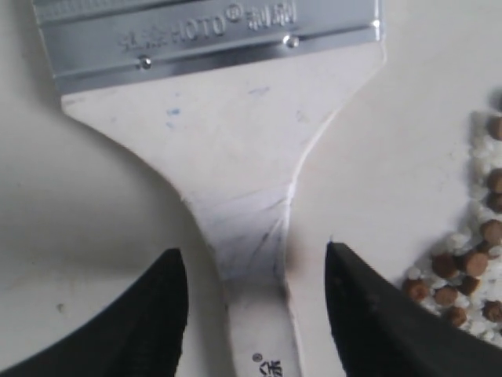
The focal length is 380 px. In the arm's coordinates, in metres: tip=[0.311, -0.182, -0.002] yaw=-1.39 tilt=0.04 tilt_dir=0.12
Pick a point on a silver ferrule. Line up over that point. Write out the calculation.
Silver ferrule: at (212, 35)
Spot straight below the gripper: (254, 270)
Gap right in the image ≈ -0.012 m
Gap up in the image ≈ 0.069 m
Image right, in the arm's axes = (cos(yaw), sin(yaw)) = (cos(-1.39), sin(-1.39)) = (0.180, -0.984)
Image up, in the arm's axes = (-sin(yaw), cos(yaw)) = (0.984, 0.180)
Move = gap right × image right + gap up × image up = -0.012 × (0.180, -0.984) + 0.069 × (0.984, 0.180) = (0.066, 0.024) m
New position = tip + move = (0.311, -0.182) + (0.066, 0.024) = (0.377, -0.158) m
Distance to move = √(0.066² + 0.024²) = 0.070 m
Lined up before the move (within 0.02 m)? 0.070 ≥ 0.02, so no
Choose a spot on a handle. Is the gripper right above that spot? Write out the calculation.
Handle: at (251, 315)
Spot straight below the gripper: (254, 270)
Gap right in the image ≈ -0.001 m
Gap up in the image ≈ -0.016 m
Image right, in the arm's axes = (cos(yaw), sin(yaw)) = (cos(-1.39), sin(-1.39)) = (0.180, -0.984)
Image up, in the arm's axes = (-sin(yaw), cos(yaw)) = (0.984, 0.180)
Move = gap right × image right + gap up × image up = -0.001 × (0.180, -0.984) + (-0.016) × (0.984, 0.180) = (-0.016, -0.002) m
New position = tip + move = (0.311, -0.182) + (-0.016, -0.002) = (0.295, -0.184) m
Distance to move = √((-0.016)² + (-0.002)²) = 0.016 m
Lined up (within 0.02 m)? 0.016 < 0.02, so yes
